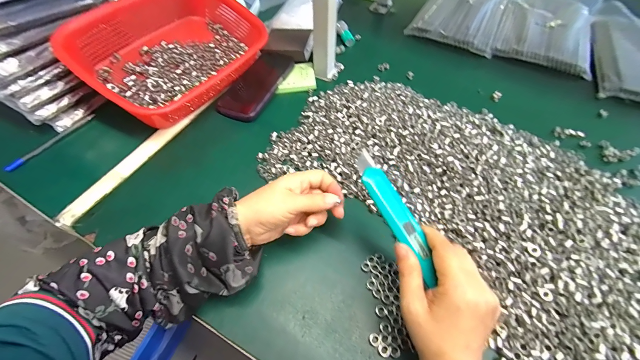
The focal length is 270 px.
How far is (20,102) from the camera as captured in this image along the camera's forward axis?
1.311ft

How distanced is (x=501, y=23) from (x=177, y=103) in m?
0.694

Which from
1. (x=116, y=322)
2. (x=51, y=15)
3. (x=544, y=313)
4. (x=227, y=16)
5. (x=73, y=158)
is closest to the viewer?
(x=116, y=322)

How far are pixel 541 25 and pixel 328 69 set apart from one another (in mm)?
499

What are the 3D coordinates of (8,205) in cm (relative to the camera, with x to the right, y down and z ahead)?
(-138.0, 11.3, 119.9)

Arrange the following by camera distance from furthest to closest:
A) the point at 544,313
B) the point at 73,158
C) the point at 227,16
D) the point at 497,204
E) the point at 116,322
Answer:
the point at 227,16 → the point at 73,158 → the point at 497,204 → the point at 544,313 → the point at 116,322

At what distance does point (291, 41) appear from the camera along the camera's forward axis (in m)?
0.540

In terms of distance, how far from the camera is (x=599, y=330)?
273 mm

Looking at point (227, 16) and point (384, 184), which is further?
point (227, 16)

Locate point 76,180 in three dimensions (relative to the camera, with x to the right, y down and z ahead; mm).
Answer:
(-447, 2, 497)

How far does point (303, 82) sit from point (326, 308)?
0.387m

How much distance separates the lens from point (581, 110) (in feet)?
1.622

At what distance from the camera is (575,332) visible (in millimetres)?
271

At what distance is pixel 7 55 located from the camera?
382 mm

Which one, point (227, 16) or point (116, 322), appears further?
point (227, 16)

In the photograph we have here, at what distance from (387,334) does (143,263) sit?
246 millimetres

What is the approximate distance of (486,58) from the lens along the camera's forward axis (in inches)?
22.73

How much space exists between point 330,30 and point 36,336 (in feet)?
1.657

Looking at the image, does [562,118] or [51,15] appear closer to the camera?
[51,15]

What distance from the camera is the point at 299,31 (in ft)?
1.820

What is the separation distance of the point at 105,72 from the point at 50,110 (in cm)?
10.6

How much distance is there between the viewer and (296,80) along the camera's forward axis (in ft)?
1.673

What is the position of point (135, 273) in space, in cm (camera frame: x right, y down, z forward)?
(-16.5, 8.4, 24.3)
